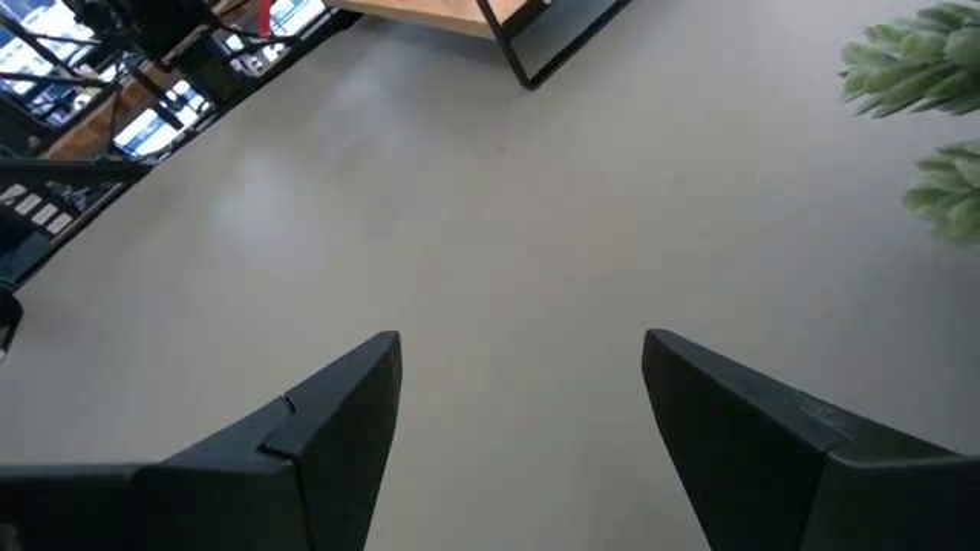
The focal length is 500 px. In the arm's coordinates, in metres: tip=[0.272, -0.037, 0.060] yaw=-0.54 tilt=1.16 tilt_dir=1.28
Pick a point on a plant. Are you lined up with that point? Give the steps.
Plant: at (913, 69)
Spot straight below the gripper: (631, 462)
Offset right in the picture ~ 0.081 m
Offset up in the picture ~ 0.023 m
Picture right, in the arm's axes = (cos(yaw), sin(yaw)) = (cos(-0.54), sin(-0.54)) = (0.858, -0.514)
Picture up, in the arm's axes = (-sin(yaw), cos(yaw)) = (0.514, 0.858)
Move = offset right * picture right + offset up * picture up = 0.081 * (0.858, -0.514) + 0.023 * (0.514, 0.858) = (0.081, -0.022) m
Target = tip + move = (0.272, -0.037) + (0.081, -0.022) = (0.353, -0.059) m
Distance to move = sqrt(0.081**2 + (-0.022)**2) = 0.084 m
Lined up (within 0.02 m)? 0.084 >= 0.02, so no
